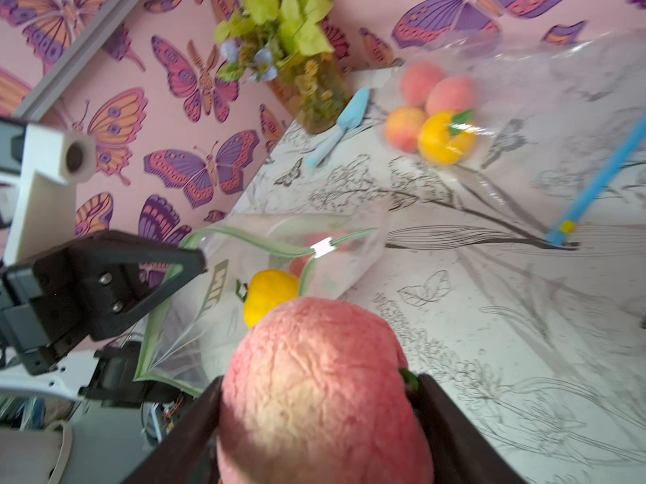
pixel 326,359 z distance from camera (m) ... 0.066
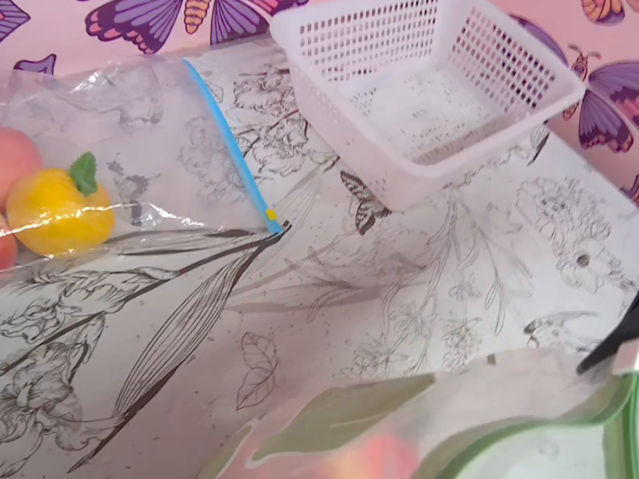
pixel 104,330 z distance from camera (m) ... 0.420
